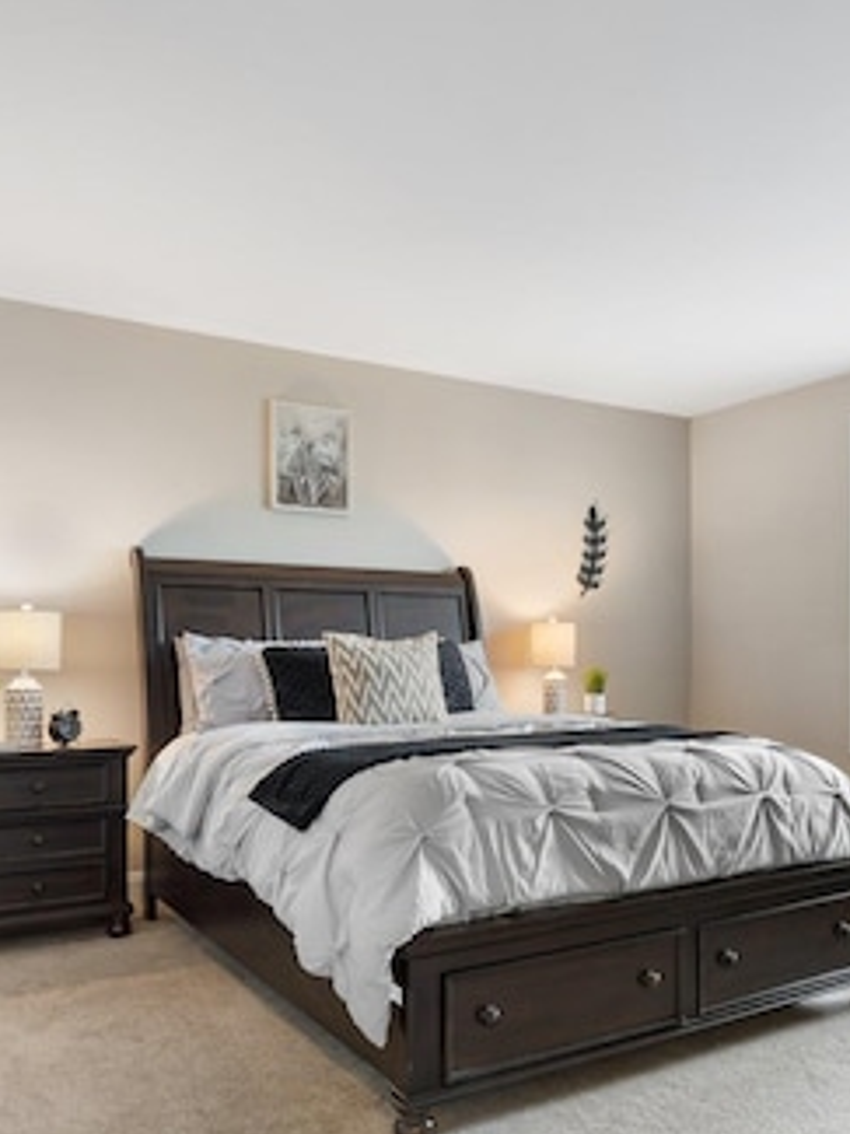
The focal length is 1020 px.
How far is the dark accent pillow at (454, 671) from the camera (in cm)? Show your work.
Edges: (447, 638), (462, 712)
Actual span ~ 33.3 cm
Apparent span = sqrt((462 - 447)**2 + (712 - 638)**2) = 76 px
Distance from the camera = focal length * actual span / apparent span = 1020 * 33.3 / 76 = 446.9 cm
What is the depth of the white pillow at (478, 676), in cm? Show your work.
Edges: (472, 640), (490, 714)
Actual span ~ 34.3 cm
Apparent span = sqrt((490 - 472)**2 + (714 - 640)**2) = 76 px
Distance from the camera = focal length * actual span / apparent span = 1020 * 34.3 / 76 = 460.3 cm
